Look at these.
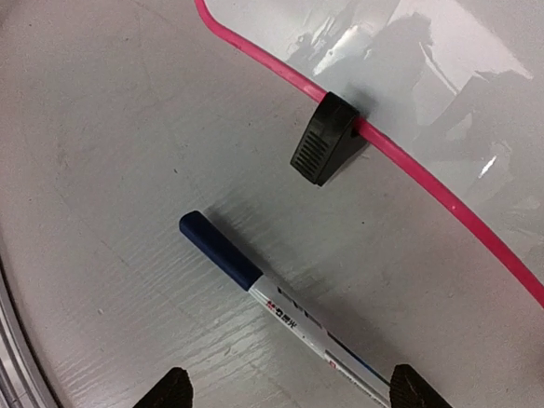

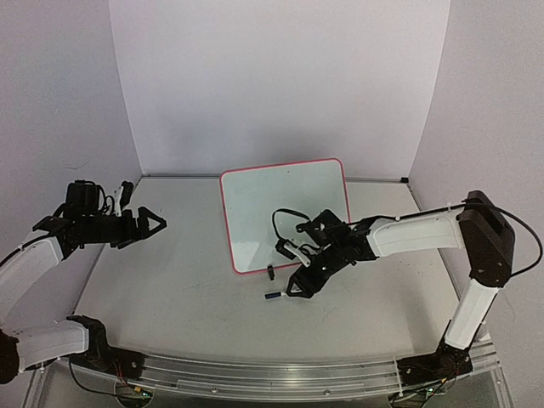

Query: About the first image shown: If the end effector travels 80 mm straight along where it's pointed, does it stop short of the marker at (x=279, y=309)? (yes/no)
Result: No.
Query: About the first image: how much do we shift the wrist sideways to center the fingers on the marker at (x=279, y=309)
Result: Left 7 mm.
